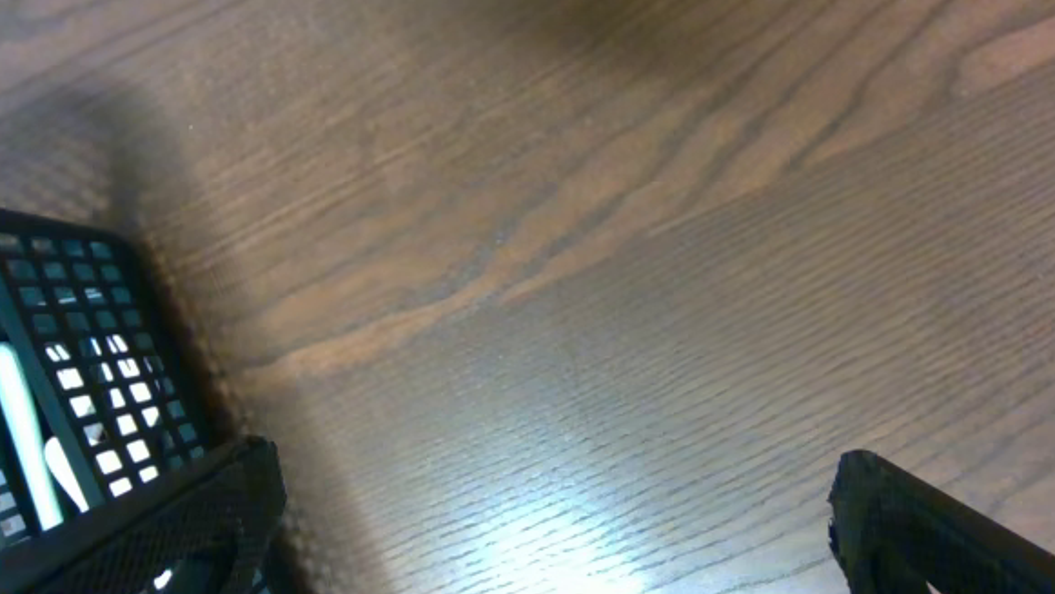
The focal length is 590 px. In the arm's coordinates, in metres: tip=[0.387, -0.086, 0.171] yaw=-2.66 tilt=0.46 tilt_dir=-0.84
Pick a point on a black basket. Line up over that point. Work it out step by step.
Black basket: pixel (68, 304)
Where the gripper would land: (601, 356)
Offset right in the picture ≈ -0.217 m
Offset up in the picture ≈ 0.024 m
Picture right, in the arm's axes = (cos(yaw), sin(yaw)) = (cos(-2.66), sin(-2.66)) = (-0.886, -0.463)
Picture up, in the arm's axes = (-sin(yaw), cos(yaw)) = (0.463, -0.886)
Move = offset right × picture right + offset up × picture up = -0.217 × (-0.886, -0.463) + 0.024 × (0.463, -0.886) = (0.203, 0.079) m
Goal = tip + move = (0.387, -0.086) + (0.203, 0.079) = (0.590, -0.007) m
Distance to move = √(0.203² + 0.079²) = 0.218 m
Lined up before moving (within 0.02 m)? 0.218 ≥ 0.02, so no
